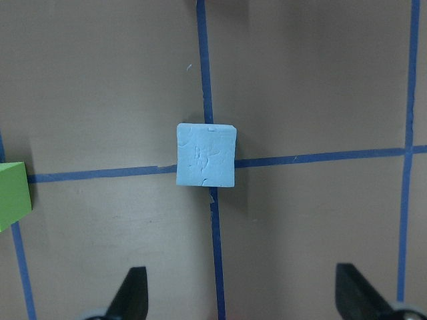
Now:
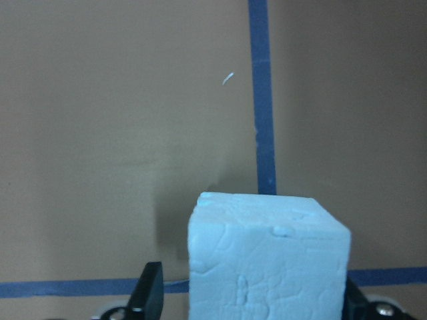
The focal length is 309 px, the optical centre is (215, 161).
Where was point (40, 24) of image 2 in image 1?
[94, 39]
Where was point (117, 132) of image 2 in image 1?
[135, 94]
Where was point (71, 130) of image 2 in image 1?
[111, 93]
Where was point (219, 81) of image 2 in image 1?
[184, 68]
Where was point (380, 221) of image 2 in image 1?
[262, 135]
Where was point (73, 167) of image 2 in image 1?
[113, 111]
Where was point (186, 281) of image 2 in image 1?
[171, 167]
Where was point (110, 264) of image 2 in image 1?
[133, 160]
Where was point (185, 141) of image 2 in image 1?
[169, 98]
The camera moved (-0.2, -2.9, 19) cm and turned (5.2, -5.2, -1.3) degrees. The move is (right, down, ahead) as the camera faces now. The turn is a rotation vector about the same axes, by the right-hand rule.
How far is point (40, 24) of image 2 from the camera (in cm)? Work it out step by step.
Same point in image 1: (94, 39)
Lens distortion: small
With the camera's turn undone = (94, 39) rotated by (-5.2, 5.2, 1.3) degrees = (131, 71)
Parallax in x = 131 - 40 = 91 px
Pixels from centre = 131 - 215 = -84 px
Depth = (focal length * move right - pixels from centre * move ahead) / parallax = (309 * (-0.2) - (-84) * 19) / 91 = (-61.8 - (-1596)) / 91 = 1534.2 / 91 = 16.9 cm
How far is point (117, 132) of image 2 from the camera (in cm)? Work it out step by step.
Same point in image 1: (135, 94)
Lens distortion: small
With the camera's turn undone = (135, 94) rotated by (-5.2, 5.2, 1.3) degrees = (166, 122)
Parallax in x = 166 - 117 = 49 px
Pixels from centre = 166 - 215 = -49 px
Depth = (focal length * move right - pixels from centre * move ahead) / parallax = (309 * (-0.2) - (-49) * 19) / 49 = (-61.8 - (-931)) / 49 = 869.2 / 49 = 17.7 cm
